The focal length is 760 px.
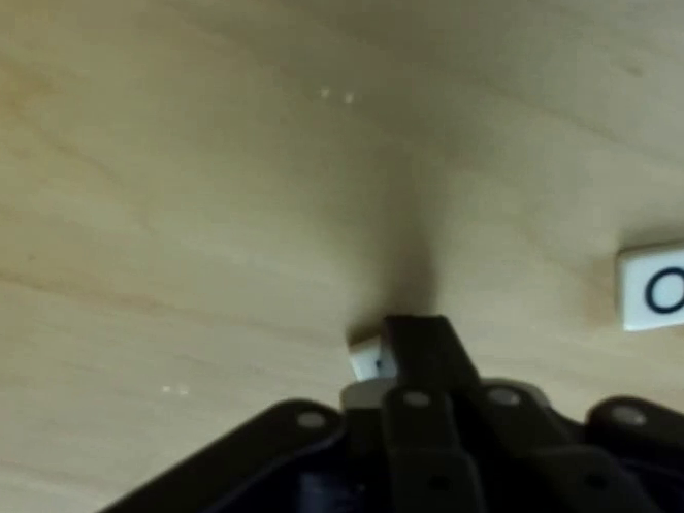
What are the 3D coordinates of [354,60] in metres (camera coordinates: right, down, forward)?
(0.002, -0.039, 0.151)

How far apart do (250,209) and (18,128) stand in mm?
50

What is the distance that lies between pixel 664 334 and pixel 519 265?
4.1cm

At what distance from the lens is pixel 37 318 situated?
0.547 feet

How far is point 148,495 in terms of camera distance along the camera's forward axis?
10.0cm

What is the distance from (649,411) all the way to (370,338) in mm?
68

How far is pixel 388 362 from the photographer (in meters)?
0.159

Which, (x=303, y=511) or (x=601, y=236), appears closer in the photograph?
(x=303, y=511)

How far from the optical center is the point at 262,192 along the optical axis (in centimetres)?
16.0

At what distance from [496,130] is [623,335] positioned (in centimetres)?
6.1

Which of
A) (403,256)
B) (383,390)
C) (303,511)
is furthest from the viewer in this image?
(403,256)

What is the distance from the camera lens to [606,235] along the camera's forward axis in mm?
172

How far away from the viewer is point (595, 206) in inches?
6.64

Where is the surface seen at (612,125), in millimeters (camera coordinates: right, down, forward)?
(55, -27, 162)

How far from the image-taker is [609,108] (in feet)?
0.525

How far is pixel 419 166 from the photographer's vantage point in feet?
0.528

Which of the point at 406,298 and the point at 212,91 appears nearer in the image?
the point at 212,91

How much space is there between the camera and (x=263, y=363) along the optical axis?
0.177 meters

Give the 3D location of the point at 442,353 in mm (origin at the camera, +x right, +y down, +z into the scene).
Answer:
(19, 19, 150)

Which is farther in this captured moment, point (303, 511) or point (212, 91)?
point (212, 91)

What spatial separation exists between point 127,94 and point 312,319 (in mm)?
64

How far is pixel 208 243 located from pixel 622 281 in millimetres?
92

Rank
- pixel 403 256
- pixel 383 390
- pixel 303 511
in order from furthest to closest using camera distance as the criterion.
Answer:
1. pixel 403 256
2. pixel 383 390
3. pixel 303 511
